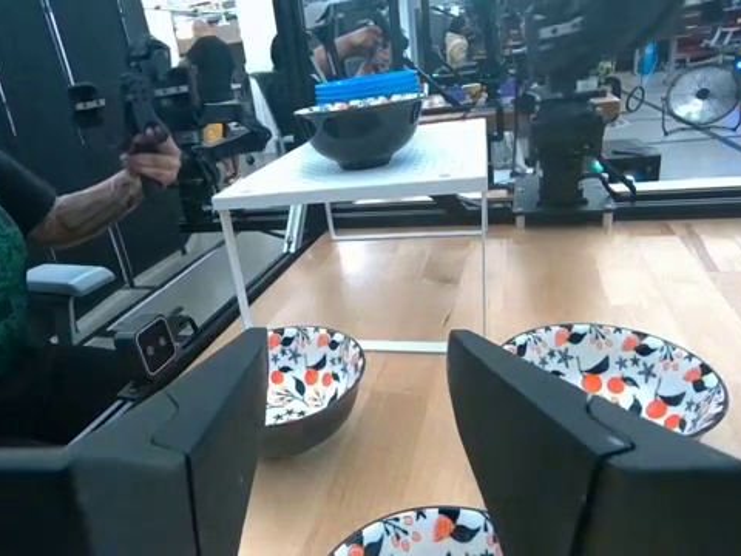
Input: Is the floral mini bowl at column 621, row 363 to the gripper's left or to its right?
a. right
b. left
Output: a.
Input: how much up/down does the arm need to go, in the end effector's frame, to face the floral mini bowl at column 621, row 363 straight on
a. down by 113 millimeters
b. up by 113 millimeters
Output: a.
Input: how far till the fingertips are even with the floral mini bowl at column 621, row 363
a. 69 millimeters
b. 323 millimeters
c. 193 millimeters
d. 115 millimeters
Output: c.
